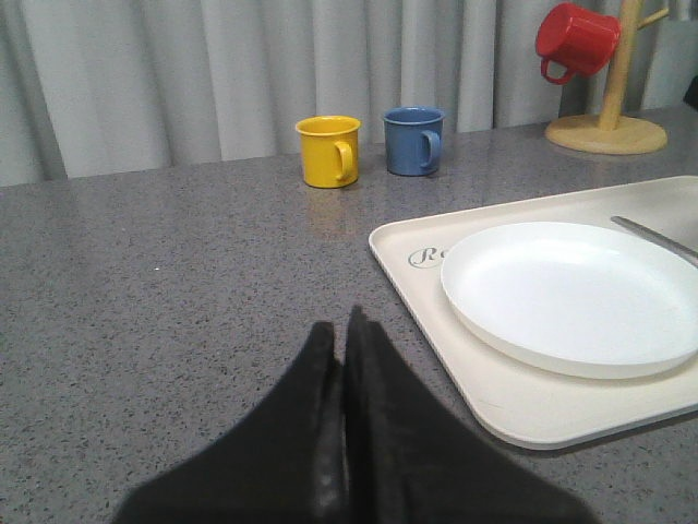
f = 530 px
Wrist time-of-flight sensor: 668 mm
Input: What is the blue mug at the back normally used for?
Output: Drinking hot drinks
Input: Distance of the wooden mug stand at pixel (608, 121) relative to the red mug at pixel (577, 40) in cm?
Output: 14.2 cm.
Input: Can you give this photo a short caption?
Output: Tray and mugs on a speckled countertop
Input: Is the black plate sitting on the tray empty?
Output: The plate on the tray is empty, but it is white, not black.
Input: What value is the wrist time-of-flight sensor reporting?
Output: 668 mm
